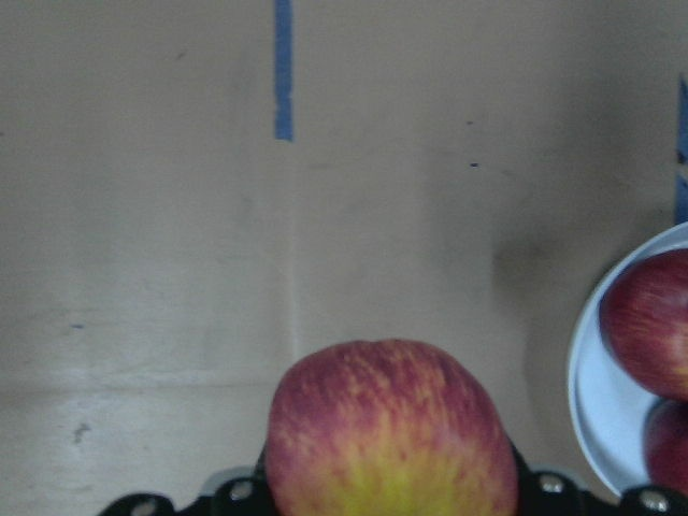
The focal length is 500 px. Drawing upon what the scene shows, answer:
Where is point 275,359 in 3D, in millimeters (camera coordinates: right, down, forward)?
(-41, 59, 288)

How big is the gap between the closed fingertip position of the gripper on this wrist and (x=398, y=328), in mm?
134

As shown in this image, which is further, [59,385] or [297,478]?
[59,385]

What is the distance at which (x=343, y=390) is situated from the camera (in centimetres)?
11.5

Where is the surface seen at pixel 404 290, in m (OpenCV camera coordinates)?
(0.034, 0.019, 0.290)

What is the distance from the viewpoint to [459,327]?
0.294 m

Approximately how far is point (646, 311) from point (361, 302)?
0.143 metres

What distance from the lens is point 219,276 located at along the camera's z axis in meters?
0.283

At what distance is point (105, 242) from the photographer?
0.910ft

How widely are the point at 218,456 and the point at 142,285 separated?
0.355 ft

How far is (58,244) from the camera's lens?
10.86 inches

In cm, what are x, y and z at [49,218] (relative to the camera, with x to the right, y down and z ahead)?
(-16.3, -2.2, 27.5)

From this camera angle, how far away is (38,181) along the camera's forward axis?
0.273 metres

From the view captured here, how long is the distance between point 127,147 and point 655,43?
307mm

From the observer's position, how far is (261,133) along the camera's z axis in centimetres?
27.8

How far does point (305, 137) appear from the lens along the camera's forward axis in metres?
0.280

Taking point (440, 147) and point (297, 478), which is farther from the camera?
point (440, 147)

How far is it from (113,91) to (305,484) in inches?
9.69

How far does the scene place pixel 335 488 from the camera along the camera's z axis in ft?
0.344

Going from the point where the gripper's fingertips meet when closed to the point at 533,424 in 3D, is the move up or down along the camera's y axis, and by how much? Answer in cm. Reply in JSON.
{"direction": "down", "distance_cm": 4.2}

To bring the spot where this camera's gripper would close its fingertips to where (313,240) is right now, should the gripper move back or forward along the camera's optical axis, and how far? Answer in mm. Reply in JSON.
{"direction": "forward", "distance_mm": 124}

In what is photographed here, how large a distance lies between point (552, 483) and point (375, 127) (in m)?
0.214

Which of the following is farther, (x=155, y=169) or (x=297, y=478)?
(x=155, y=169)

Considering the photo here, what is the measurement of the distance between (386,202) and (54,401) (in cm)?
21.9

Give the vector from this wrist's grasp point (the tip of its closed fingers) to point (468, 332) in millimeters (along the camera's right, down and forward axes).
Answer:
(60, -14, 134)
